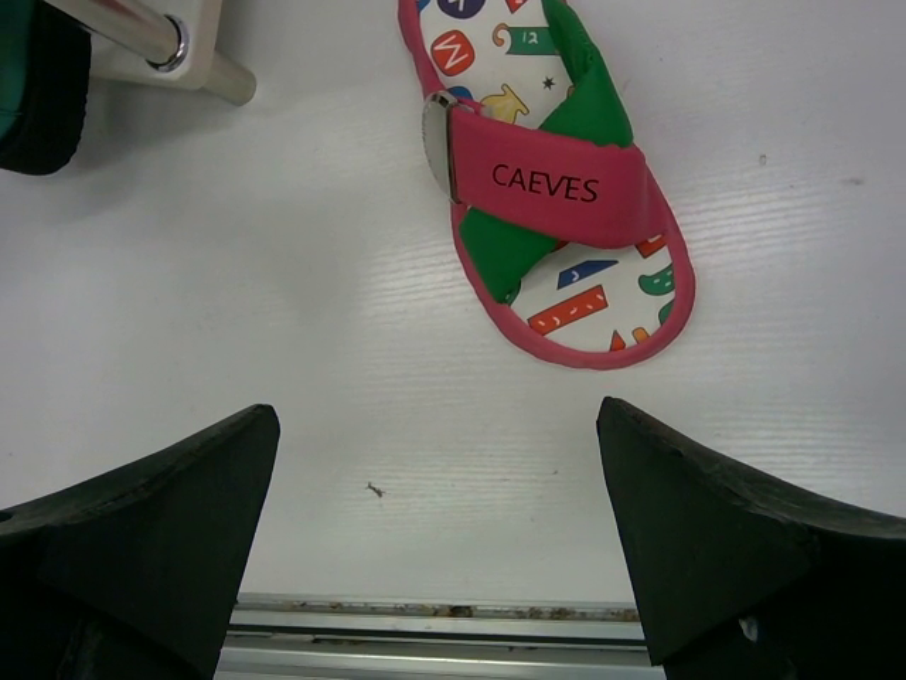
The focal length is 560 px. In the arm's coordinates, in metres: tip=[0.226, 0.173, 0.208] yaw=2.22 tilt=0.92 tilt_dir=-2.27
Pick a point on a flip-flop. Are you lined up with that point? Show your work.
Flip-flop: pixel (564, 173)
Going straight down, the gripper lands at: (538, 380)
Offset right in the image ≈ 0.026 m
Offset up in the image ≈ 0.089 m
Image right, in the arm's axes = (cos(yaw), sin(yaw)) = (cos(2.22), sin(2.22)) = (-0.605, 0.797)
Image up, in the arm's axes = (-sin(yaw), cos(yaw)) = (-0.797, -0.605)
Move = offset right × image right + offset up × image up = 0.026 × (-0.605, 0.797) + 0.089 × (-0.797, -0.605) = (-0.087, -0.033) m
Goal = tip + move = (0.226, 0.173) + (-0.087, -0.033) = (0.139, 0.140) m
Length of the move = √((-0.087)² + (-0.033)²) = 0.093 m
Lined up (within 0.02 m)? 0.093 ≥ 0.02, so no
